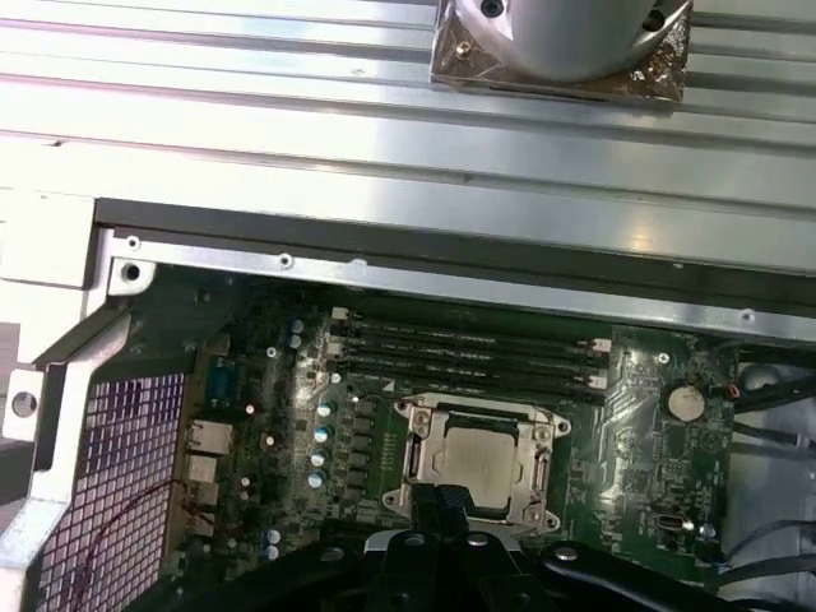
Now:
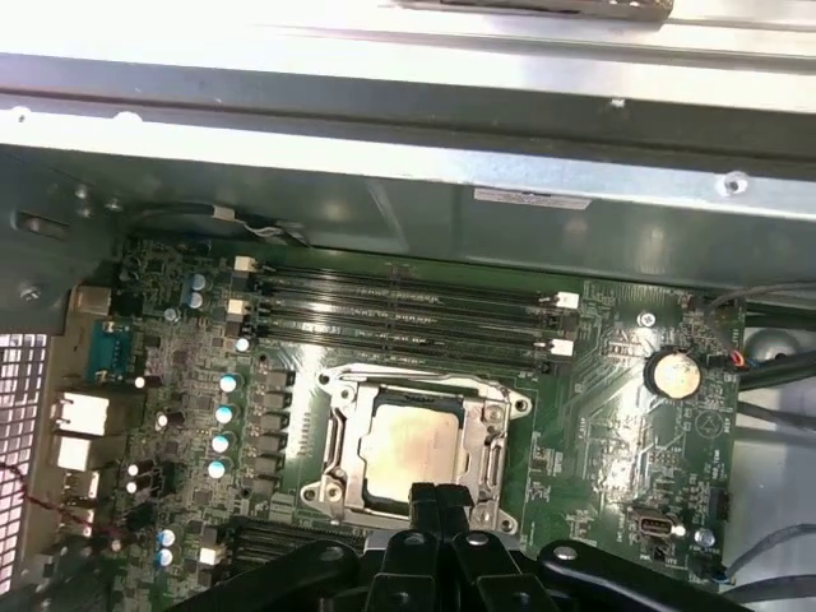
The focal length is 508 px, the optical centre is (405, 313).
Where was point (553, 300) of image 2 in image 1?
[590, 343]
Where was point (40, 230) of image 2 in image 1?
[208, 300]
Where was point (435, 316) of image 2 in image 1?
[493, 355]
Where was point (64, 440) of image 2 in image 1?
[194, 458]
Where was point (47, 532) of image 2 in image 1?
[180, 533]
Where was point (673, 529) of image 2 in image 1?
[684, 524]
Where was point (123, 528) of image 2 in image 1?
[239, 529]
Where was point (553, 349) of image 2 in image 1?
[591, 383]
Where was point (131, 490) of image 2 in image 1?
[244, 498]
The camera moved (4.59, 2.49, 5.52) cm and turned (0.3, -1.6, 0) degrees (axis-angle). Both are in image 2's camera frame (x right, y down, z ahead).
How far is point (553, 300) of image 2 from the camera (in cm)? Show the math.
Same point in image 1: (590, 343)
Lens distortion: small
With the camera's turn undone = (590, 343) rotated by (-0.3, 1.6, 0) degrees = (606, 346)
Disparity in x = 606 − 553 = 53 px
Pixels from centre = 606 − 405 = 201 px
Depth = (focal length × move right − pixels from centre × move ahead) / disparity = (508 × 4.59 − 201 × 5.52) / 53 = (2331.72 − 1109.52) / 53 = 1222.2 / 53 = 23.1 cm
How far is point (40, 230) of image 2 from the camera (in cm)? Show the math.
Same point in image 1: (208, 300)
Lens distortion: small
With the camera's turn undone = (208, 300) rotated by (-0.3, 1.6, 0) degrees = (224, 303)
Disparity in x = 224 − 40 = 184 px
Pixels from centre = 224 − 405 = -181 px
Depth = (focal length × move right − pixels from centre × move ahead) / disparity = (508 × 4.59 − (-181) × 5.52) / 184 = (2331.72 − (-999.12)) / 184 = 3330.84 / 184 = 18.1 cm
